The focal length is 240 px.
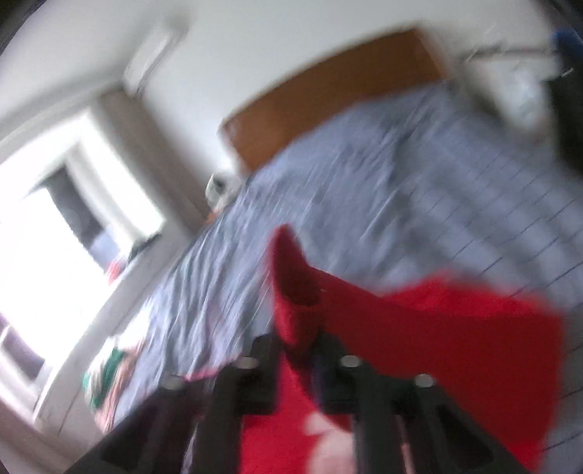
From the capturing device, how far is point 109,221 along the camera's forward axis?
2177 mm

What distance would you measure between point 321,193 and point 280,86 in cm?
115.9

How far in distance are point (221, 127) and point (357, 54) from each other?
123.3cm

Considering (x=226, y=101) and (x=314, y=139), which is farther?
(x=226, y=101)

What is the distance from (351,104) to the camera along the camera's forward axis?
4.488ft

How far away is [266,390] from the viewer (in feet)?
0.226

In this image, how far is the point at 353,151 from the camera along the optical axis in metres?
1.066

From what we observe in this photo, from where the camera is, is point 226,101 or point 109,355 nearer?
point 109,355

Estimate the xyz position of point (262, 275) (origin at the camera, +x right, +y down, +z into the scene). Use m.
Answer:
(-0.073, 0.095, 0.584)

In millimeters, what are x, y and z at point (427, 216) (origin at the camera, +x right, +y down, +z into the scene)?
(270, -45, 421)

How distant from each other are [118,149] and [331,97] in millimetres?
2064

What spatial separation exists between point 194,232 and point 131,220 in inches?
33.68

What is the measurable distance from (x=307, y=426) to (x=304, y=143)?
1441mm

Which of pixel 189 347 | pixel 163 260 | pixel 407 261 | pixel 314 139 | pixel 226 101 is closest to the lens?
pixel 407 261

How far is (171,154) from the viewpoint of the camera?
221.3 cm

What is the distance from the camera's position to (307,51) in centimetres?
131.6

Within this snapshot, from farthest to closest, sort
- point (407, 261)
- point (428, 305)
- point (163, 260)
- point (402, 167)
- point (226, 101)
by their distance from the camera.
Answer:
point (163, 260), point (226, 101), point (402, 167), point (407, 261), point (428, 305)

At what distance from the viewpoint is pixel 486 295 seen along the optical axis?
8.63 inches

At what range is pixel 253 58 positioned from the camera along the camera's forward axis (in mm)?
1462

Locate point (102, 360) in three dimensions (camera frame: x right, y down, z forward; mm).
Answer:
(-690, 427, 571)

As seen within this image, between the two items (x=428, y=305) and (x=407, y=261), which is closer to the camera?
(x=428, y=305)

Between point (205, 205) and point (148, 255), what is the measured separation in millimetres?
793

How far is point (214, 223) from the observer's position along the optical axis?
1.353m
